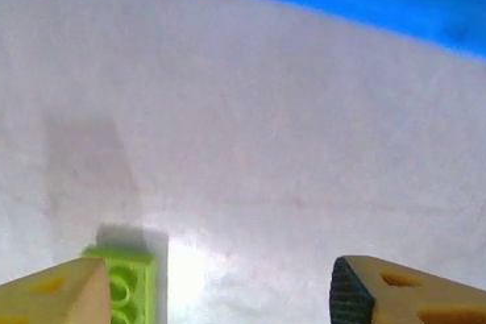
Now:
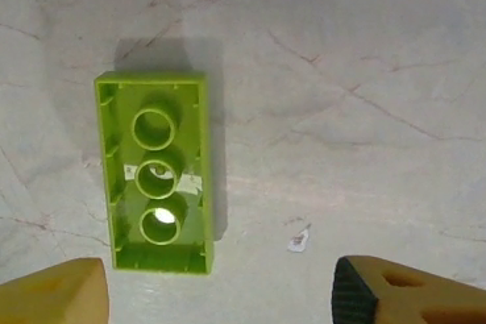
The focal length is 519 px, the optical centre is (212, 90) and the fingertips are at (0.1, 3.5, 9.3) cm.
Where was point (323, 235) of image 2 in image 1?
out of view
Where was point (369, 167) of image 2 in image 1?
out of view
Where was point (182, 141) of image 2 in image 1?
[136, 299]
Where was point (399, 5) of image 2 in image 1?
[285, 226]
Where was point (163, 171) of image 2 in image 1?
[121, 319]
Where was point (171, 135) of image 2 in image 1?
[127, 295]
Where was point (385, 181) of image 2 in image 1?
out of view
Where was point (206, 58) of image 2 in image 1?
[157, 243]
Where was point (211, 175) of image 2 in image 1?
[155, 323]
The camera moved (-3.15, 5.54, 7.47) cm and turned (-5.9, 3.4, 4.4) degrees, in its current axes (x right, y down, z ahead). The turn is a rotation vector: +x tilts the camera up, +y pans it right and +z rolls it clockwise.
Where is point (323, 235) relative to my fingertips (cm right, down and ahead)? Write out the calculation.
In image 1: out of view, so can't triangulate
Depth ≈ 16.7 cm
Right of the camera = (x − centre x) × depth / focal length = (323 − 212) × 16.7 / 519 = 3.6 cm
Down from the camera = (y − centre y) × depth / focal length = (235 − 90) × 16.7 / 519 = 4.7 cm
From the fingertips = (right, down, depth) − fingertips = (3.6, 4.7, 16.7) − (0.1, 3.5, 9.3) = (3.5, 1.2, 7.4) cm
Between the fingers? no
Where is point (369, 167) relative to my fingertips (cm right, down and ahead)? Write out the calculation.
In image 1: out of view, so can't triangulate
Depth ≈ 15.9 cm
Right of the camera = (x − centre x) × depth / focal length = (369 − 212) × 15.9 / 519 = 4.8 cm
Down from the camera = (y − centre y) × depth / focal length = (167 − 90) × 15.9 / 519 = 2.4 cm
From the fingertips = (right, down, depth) − fingertips = (4.8, 2.4, 15.9) − (0.1, 3.5, 9.3) = (4.7, -1.1, 6.6) cm
Between the fingers? no
